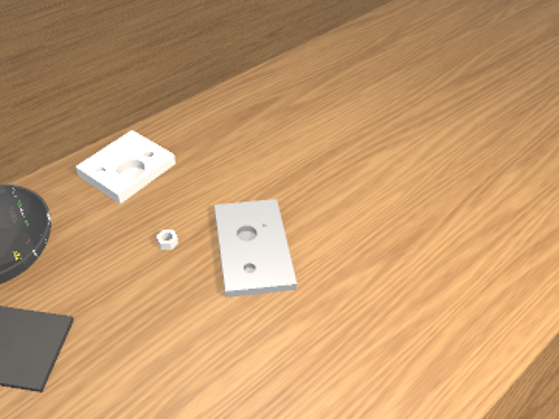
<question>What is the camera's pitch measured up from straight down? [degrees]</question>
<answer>approx. 44 degrees</answer>
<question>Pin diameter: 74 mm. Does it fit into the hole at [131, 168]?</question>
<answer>no</answer>
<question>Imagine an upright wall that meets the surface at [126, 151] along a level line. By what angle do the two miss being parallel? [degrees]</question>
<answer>approx. 89 degrees</answer>
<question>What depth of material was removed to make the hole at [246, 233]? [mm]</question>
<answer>approx. 11 mm</answer>
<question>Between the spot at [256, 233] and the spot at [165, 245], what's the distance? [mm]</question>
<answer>approx. 129 mm</answer>
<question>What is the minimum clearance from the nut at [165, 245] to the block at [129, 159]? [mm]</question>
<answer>approx. 98 mm</answer>
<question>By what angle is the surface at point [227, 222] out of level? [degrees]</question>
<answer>approx. 0 degrees</answer>
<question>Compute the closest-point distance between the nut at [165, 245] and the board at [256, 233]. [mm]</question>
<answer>approx. 57 mm</answer>
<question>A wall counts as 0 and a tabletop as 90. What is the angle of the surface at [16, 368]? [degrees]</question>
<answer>approx. 90 degrees</answer>
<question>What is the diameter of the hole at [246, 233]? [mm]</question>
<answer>approx. 29 mm</answer>
